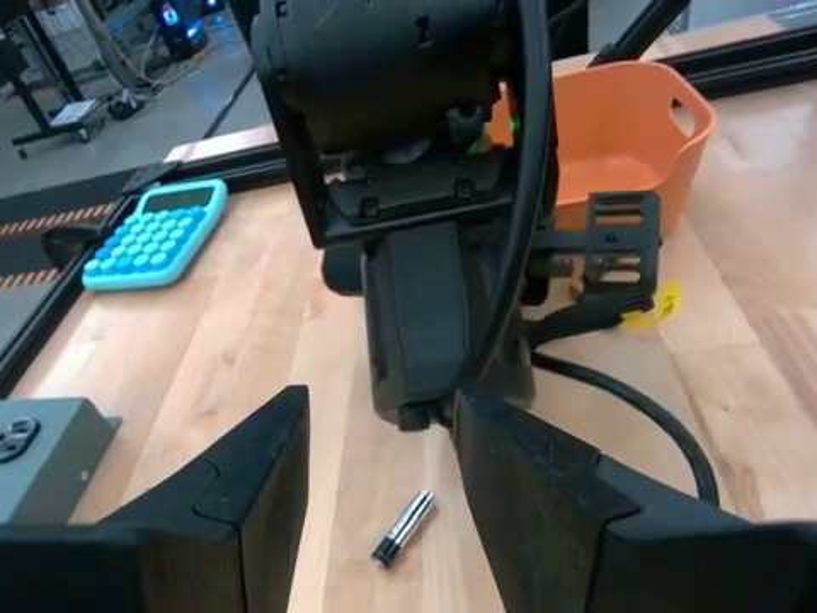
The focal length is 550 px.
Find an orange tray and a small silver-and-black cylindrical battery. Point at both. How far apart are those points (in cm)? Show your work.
Orange tray: at (634, 113), depth ≈ 42.1 cm
Small silver-and-black cylindrical battery: at (417, 509), depth ≈ 27.7 cm
Gap in the image plane ≈ 31.3 cm
Depth gap = 42.1 - 27.7 = 14.4 cm
Distance = √(gap in the image plane² + depth gap²) = √(31.3² + 14.4²) = 34.5 cm
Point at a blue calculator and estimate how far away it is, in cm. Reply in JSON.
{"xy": [145, 256], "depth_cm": 51.2}
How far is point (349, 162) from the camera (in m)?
0.177
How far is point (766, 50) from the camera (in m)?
0.496
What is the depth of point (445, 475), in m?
0.292
